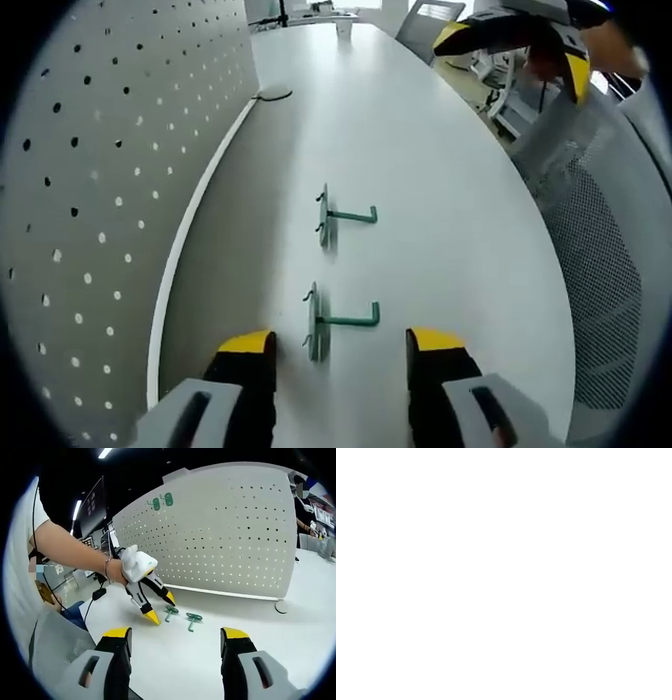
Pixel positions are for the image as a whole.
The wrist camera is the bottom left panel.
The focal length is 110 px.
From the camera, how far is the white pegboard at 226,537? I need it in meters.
0.248
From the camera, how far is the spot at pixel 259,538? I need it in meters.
0.198
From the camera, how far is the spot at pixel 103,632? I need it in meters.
0.270
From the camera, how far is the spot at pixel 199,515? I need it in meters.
0.254
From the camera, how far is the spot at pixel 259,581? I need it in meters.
0.243
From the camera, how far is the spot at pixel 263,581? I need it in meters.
0.235
